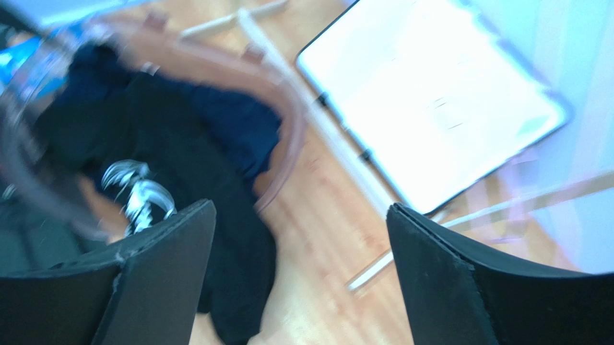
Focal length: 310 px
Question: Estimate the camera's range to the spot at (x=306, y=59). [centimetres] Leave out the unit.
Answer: 64.6

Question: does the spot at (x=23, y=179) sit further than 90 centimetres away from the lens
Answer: No

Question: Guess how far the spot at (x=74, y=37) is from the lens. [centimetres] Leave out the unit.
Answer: 52.6

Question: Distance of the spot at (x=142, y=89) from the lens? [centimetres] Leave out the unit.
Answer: 44.4

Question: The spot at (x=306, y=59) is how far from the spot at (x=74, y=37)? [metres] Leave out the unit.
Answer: 0.418

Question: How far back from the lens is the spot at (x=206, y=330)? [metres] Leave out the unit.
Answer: 0.460

